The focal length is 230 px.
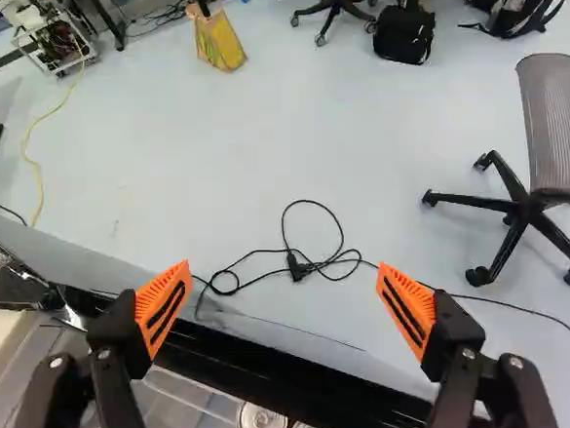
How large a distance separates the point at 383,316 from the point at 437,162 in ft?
2.69

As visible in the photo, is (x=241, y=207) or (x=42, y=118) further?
(x=42, y=118)

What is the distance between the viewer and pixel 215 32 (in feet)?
5.20

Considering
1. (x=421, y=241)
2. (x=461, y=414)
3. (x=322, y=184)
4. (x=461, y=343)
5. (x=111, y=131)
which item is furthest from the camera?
(x=111, y=131)

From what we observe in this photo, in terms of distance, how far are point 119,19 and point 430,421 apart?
3570 millimetres

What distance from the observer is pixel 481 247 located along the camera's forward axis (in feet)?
3.22

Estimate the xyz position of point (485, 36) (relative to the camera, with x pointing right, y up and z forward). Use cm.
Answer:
(137.2, 121.4, 155.7)

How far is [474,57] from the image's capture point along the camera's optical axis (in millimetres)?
1481

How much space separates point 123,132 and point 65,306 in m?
1.81

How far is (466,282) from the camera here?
0.93 meters

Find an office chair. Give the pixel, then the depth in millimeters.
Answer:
(528, 203), 844 millimeters

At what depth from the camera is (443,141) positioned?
123.3cm

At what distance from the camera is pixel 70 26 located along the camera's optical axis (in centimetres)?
194.5

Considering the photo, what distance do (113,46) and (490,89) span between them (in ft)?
10.41

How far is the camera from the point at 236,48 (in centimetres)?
171.2

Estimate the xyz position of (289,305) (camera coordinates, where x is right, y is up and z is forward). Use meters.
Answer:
(0.020, -0.389, 0.981)

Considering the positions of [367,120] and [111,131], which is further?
[111,131]

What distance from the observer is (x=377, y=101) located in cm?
142.0
